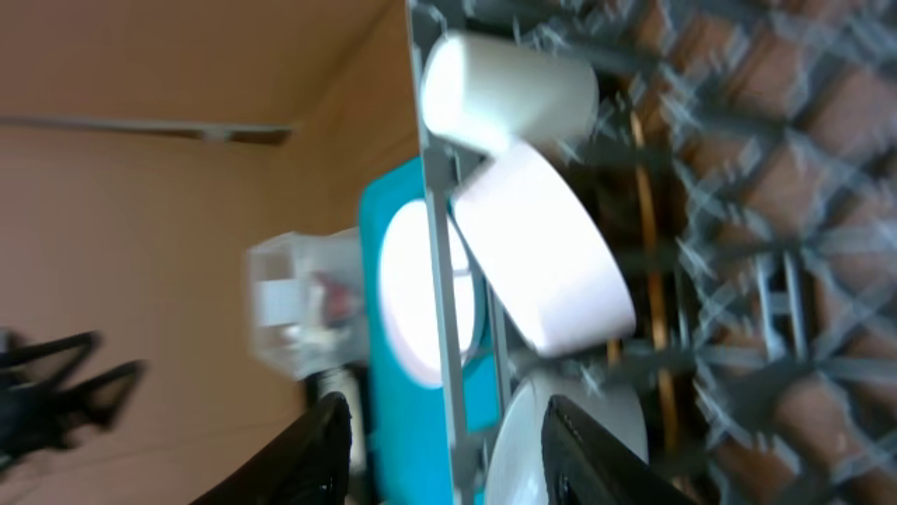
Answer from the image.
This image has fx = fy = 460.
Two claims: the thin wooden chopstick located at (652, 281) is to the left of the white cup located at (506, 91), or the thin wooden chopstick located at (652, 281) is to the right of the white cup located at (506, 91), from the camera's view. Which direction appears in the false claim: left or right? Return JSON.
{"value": "left"}
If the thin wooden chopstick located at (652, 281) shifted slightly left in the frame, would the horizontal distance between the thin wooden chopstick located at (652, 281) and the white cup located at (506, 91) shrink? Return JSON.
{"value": "yes"}
